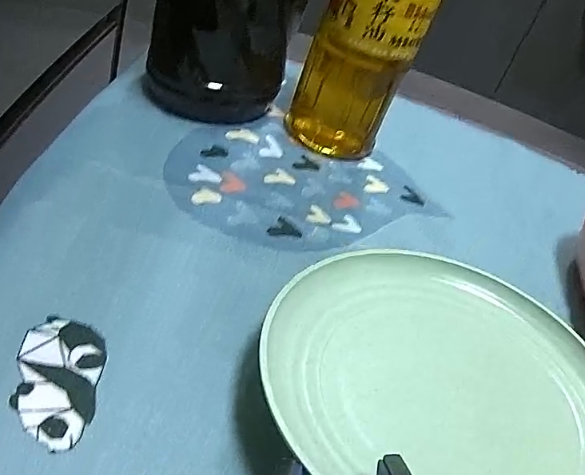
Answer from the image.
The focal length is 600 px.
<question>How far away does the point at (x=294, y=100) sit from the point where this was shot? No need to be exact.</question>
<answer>It's 31 cm away.</answer>
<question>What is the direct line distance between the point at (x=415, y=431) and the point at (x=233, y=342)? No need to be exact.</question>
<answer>It's about 7 cm.</answer>
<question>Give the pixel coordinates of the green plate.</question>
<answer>(x=447, y=382)</answer>
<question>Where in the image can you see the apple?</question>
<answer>I can't see the apple here.</answer>
